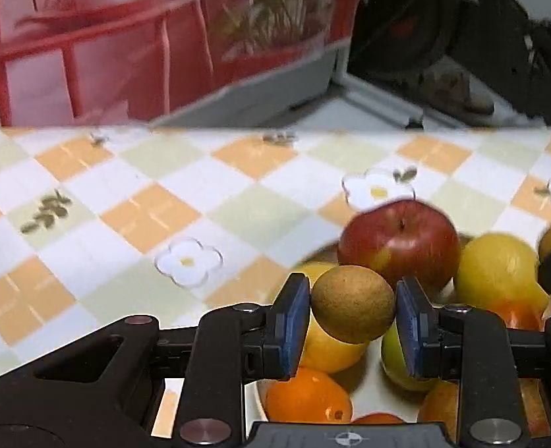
distance camera the surface at (517, 294)
Round it.
24 cm
Is the surface at (290, 113) nearer to the point the photo was taken from than the surface at (291, 198)? True or false?
false
How far is the surface at (166, 12) beyond the surface at (539, 166) as seen from the camera? Round it.
40 cm
Between the surface at (290, 113) and the surface at (517, 294), how far is it? Round it.
114 cm
What's the camera's distance to the surface at (19, 300)? Round it.
29 cm
If I'm looking through this camera, how far away is the surface at (481, 252)? Round it.
26 cm
Checking: how far is the surface at (19, 300) from the surface at (539, 166)? Round it.
44 cm
